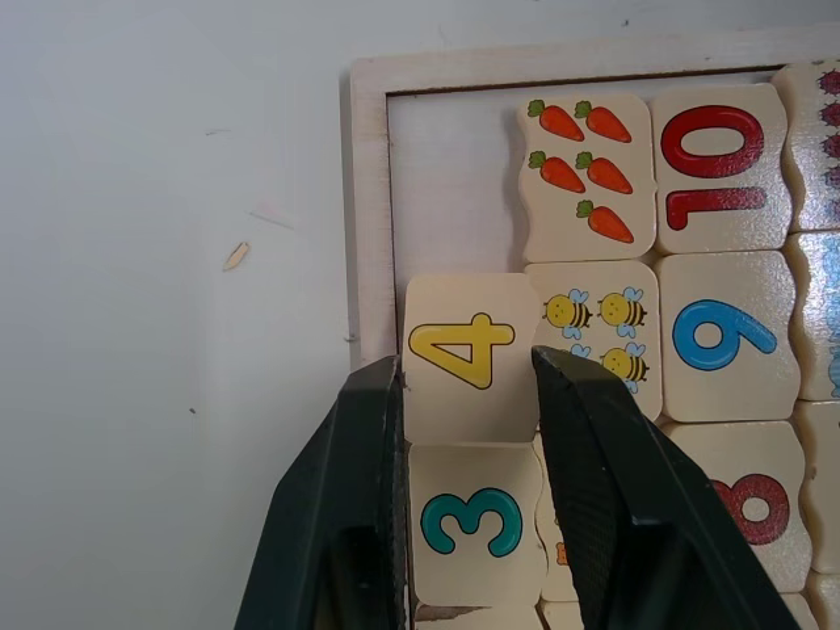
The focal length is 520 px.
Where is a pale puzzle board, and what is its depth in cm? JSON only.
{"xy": [370, 211], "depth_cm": 11.7}
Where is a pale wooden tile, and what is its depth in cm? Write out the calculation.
Position in the image: (466, 372)
Endpoints: (471, 274), (471, 441)
Size in pixels = 441 − 274 = 167 px
Physical size ≈ 3.3 cm
Distance = focal length × physical size / size in pixels = 520 × 3.3 / 167 = 10.3 cm
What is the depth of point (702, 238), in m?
0.11
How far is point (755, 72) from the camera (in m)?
0.11
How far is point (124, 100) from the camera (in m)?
0.12
